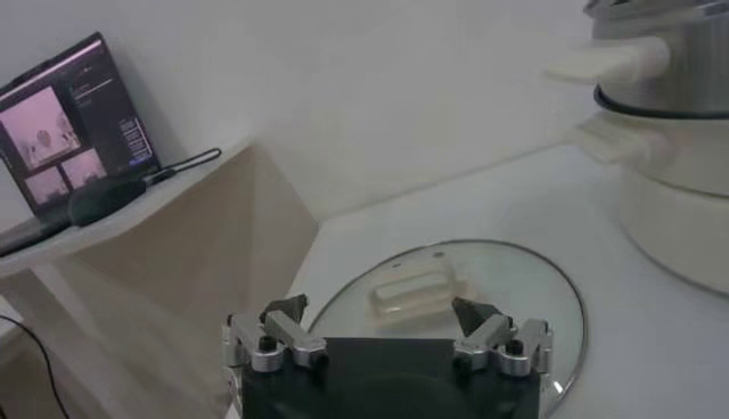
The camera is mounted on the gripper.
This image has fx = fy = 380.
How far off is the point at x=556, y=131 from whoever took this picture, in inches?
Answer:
23.8 inches.
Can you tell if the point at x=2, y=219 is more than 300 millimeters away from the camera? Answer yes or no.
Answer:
Yes
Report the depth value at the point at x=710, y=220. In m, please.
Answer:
It's about 0.254 meters away.
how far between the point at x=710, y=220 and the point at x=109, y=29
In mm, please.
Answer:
Around 859 millimeters, point to point.
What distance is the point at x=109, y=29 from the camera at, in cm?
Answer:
Maybe 65.2 centimeters.
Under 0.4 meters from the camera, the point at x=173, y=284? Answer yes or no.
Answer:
No
